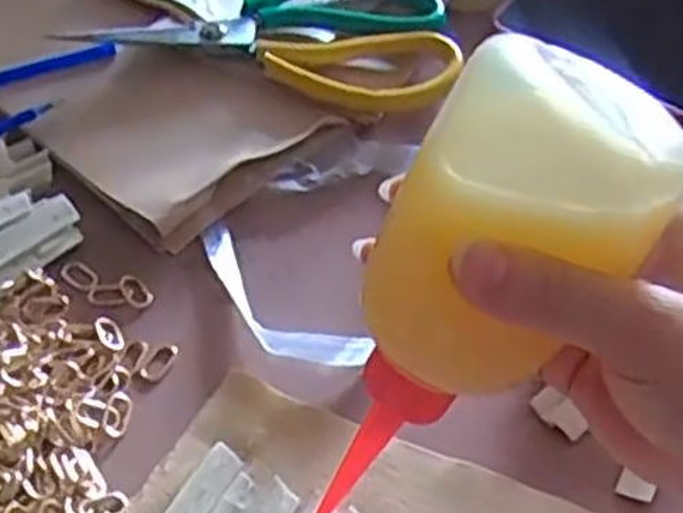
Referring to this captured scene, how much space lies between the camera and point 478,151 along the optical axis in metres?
0.251

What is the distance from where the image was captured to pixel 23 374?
1.176 ft

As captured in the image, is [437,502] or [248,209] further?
[248,209]

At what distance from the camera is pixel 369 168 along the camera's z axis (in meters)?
0.448

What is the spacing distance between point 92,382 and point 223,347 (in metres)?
0.052

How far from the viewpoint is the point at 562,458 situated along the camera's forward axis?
0.357 meters

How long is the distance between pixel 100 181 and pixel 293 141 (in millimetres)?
87

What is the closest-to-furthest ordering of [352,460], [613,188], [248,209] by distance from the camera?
1. [613,188]
2. [352,460]
3. [248,209]

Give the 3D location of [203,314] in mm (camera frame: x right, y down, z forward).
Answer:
(-56, 24, 392)

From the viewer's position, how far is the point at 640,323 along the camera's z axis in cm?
25.3

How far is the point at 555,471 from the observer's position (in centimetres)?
35.4

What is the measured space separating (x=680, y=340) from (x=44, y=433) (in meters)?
0.218

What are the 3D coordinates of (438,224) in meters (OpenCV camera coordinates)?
(0.026, -0.009, 0.261)

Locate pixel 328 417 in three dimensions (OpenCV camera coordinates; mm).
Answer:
(-5, 60, 363)

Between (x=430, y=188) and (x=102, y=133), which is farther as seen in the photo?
(x=102, y=133)

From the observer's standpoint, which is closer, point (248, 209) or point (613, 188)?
point (613, 188)

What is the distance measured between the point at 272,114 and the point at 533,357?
8.90 inches

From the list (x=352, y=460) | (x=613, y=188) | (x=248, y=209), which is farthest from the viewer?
(x=248, y=209)

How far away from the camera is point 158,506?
336mm

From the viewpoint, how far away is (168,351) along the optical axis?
0.381 m

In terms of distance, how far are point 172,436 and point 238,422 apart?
2.5 centimetres

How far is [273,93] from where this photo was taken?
1.525ft

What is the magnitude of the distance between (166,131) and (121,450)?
15.6cm
